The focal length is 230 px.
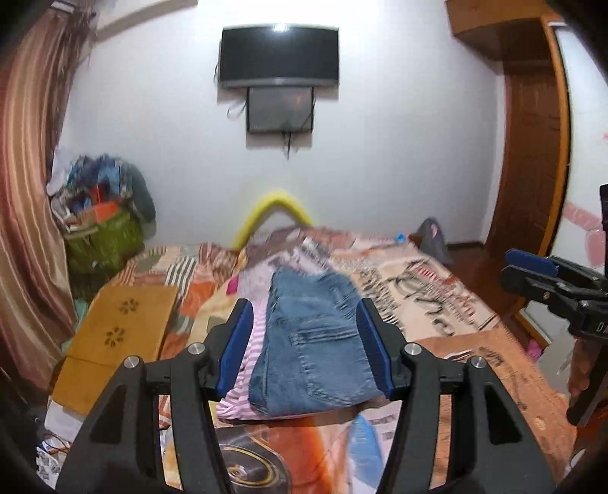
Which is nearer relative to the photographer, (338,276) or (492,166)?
(338,276)

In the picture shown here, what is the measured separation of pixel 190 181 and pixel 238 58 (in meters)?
0.856

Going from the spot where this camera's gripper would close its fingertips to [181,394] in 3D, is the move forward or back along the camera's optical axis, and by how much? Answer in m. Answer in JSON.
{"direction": "back", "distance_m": 0.081}

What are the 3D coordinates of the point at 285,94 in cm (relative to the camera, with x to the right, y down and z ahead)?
(-11.0, -88.9, 117.6)

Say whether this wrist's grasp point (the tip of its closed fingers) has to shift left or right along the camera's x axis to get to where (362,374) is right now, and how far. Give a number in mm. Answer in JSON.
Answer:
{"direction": "right", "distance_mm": 88}

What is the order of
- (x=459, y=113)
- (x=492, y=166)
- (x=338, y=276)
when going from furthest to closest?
(x=492, y=166), (x=459, y=113), (x=338, y=276)

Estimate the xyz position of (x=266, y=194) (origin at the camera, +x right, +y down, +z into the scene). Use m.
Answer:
(-0.252, -0.330, 1.503)

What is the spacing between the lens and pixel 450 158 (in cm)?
157.5

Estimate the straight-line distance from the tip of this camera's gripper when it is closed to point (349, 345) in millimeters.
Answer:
259

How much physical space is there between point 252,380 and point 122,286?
2.263 feet

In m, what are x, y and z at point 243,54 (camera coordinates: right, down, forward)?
(-0.366, -1.139, 1.017)

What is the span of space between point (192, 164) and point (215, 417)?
4.697 ft

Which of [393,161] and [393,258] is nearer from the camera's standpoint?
[393,258]

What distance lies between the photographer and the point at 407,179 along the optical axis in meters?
1.607

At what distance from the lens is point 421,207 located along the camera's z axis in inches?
68.22

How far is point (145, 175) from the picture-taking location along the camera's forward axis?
127.2 centimetres

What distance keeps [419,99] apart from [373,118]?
0.446 metres

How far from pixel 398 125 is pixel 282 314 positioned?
1.585 m

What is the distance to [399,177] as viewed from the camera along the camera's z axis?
1.590 m

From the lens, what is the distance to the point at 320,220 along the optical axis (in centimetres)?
164.6

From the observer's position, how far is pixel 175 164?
51.06 inches

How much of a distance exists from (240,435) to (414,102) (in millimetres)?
1952

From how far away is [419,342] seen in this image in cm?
41.6

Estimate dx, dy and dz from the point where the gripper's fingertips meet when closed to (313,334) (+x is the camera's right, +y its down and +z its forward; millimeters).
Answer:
(15, 109, 223)

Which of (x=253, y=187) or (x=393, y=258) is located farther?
(x=253, y=187)

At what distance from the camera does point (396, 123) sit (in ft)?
4.616

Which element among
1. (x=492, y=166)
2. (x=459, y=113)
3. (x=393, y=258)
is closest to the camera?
(x=393, y=258)
